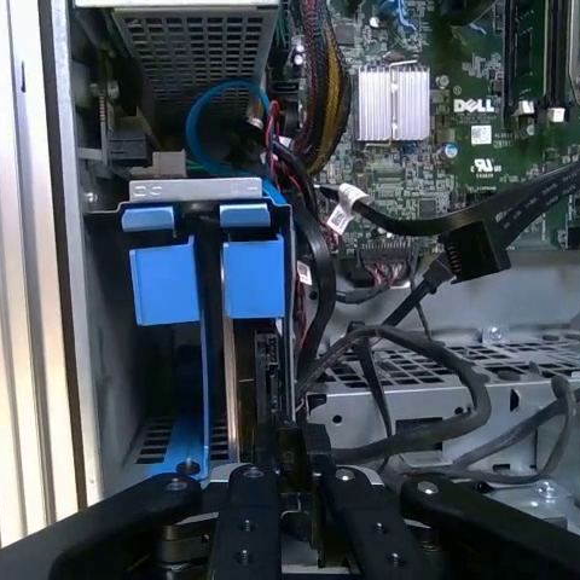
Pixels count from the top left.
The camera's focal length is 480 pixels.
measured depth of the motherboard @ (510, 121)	11.7 inches
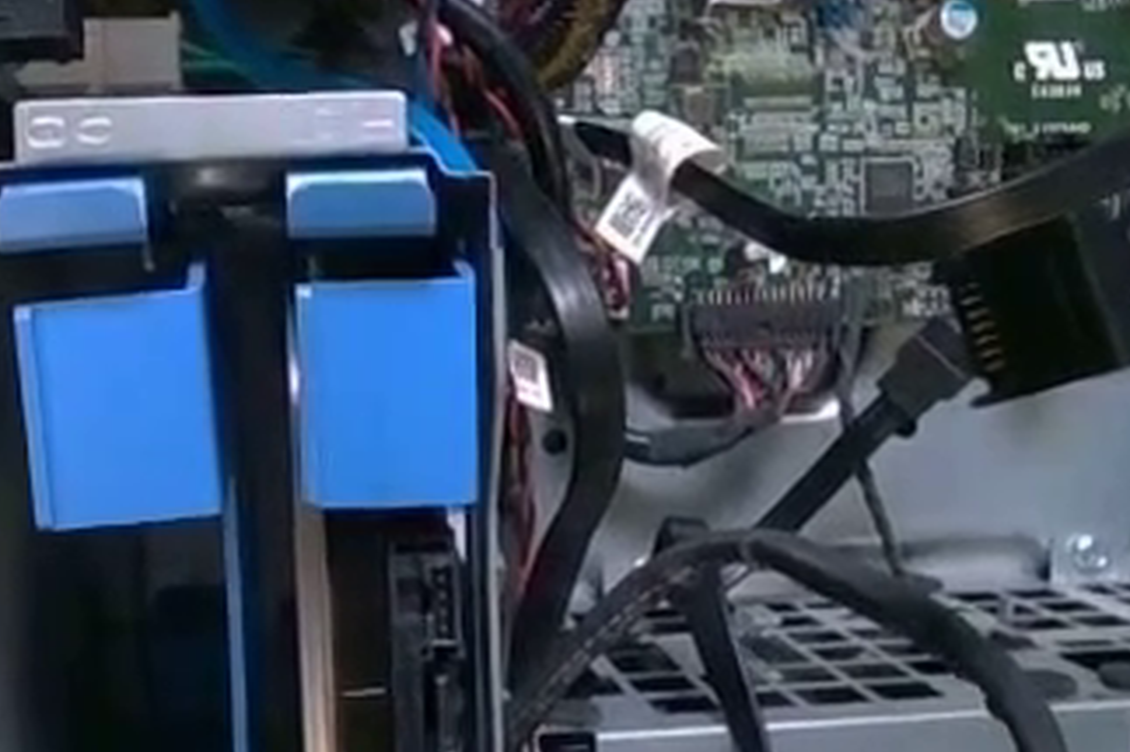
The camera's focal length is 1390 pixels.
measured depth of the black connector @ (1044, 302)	4.6 inches
